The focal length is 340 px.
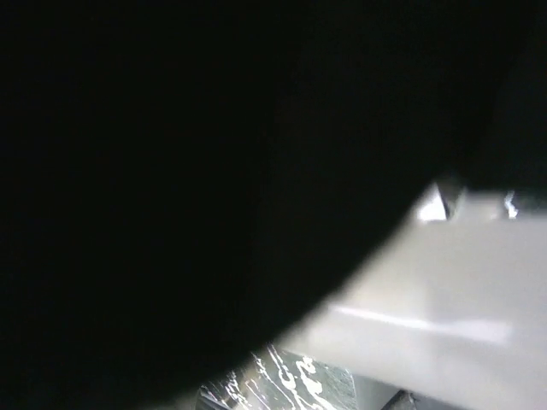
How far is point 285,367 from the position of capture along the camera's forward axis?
32.8 centimetres

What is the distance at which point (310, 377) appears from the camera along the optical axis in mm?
309

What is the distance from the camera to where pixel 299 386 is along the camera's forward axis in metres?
0.337

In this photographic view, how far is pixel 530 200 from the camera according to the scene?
0.384 ft

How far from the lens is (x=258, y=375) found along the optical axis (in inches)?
15.16

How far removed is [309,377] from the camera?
1.010 feet

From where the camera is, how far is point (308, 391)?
1.085 feet

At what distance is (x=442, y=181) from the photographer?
0.132 meters
